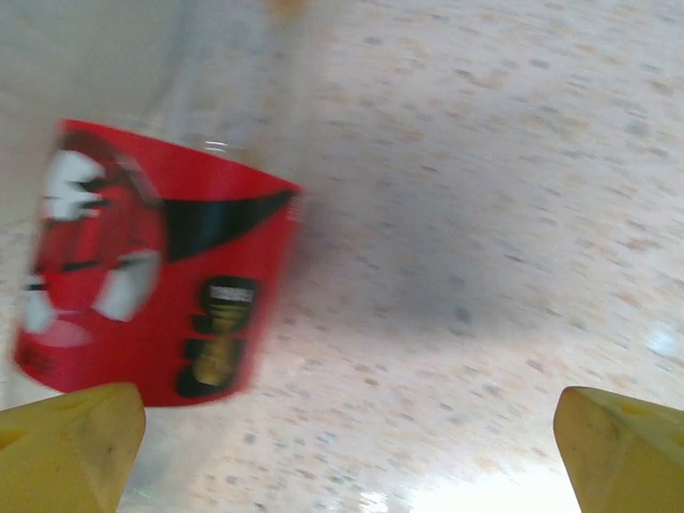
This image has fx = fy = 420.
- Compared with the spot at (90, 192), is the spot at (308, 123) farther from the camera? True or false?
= true
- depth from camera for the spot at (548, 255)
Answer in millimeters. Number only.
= 143
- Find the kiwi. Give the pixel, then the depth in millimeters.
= not in this picture
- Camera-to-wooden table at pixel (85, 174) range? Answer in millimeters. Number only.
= not in view
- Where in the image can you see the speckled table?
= (513, 213)
